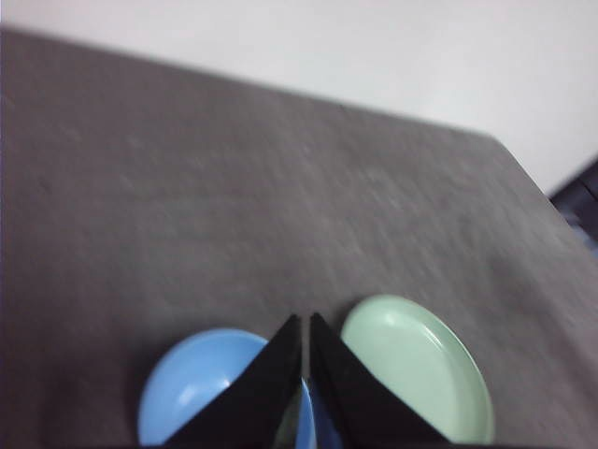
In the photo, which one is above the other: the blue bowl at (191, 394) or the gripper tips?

The gripper tips.

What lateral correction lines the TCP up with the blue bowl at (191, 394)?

Left by 0.098 meters.

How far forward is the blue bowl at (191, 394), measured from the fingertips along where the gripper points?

~0.183 meters.

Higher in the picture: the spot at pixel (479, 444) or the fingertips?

The fingertips.

